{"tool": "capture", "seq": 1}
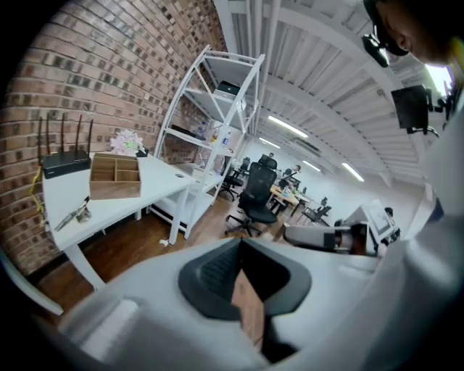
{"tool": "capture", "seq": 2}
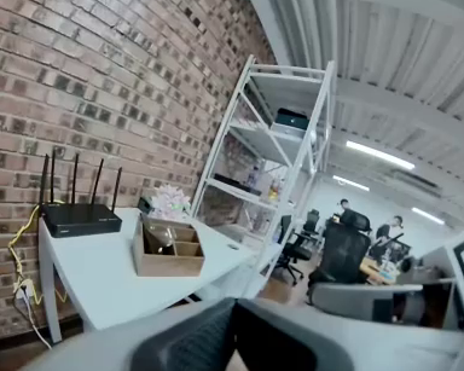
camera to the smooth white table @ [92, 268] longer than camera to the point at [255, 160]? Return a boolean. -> False
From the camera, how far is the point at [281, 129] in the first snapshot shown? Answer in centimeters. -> I'd say 397 centimetres.
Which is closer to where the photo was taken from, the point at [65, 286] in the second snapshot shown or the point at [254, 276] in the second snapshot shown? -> The nearer one is the point at [65, 286] in the second snapshot shown.
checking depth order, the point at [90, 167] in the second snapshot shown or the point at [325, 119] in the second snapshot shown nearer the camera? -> Should be the point at [90, 167] in the second snapshot shown.
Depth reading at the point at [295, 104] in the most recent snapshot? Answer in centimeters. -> Its depth is about 145 centimetres.
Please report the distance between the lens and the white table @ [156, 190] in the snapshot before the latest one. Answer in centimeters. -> It's about 44 centimetres away.
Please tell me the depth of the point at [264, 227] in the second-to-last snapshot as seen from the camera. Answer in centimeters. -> 198 centimetres.
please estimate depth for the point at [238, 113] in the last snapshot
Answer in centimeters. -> Somewhere near 142 centimetres.
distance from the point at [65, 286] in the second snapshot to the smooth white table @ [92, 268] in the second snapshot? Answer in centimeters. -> It's about 8 centimetres.
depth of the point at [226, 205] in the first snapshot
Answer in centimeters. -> About 216 centimetres from the camera.
